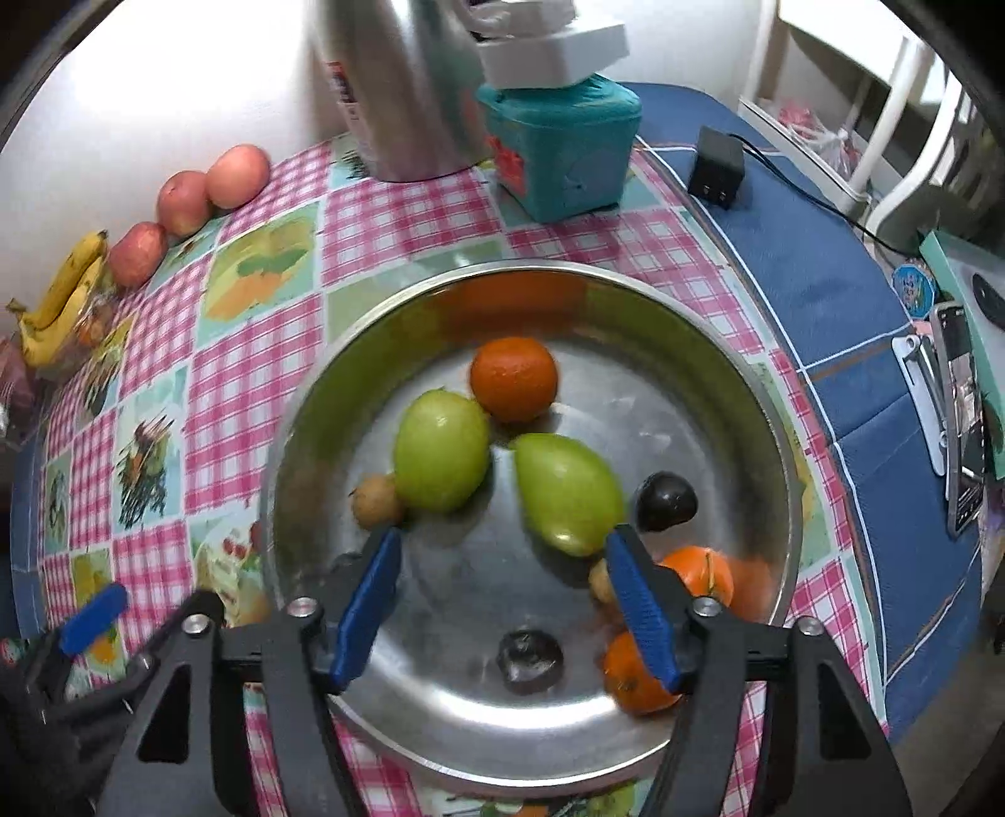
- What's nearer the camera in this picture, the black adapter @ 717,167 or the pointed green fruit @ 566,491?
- the pointed green fruit
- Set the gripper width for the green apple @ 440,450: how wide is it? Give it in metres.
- 0.040 metres
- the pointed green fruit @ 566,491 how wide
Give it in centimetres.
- 3.9 centimetres
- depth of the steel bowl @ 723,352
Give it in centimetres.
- 15.0 centimetres
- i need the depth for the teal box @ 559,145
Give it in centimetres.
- 16.3 centimetres
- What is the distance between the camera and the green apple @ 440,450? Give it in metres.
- 0.142 metres
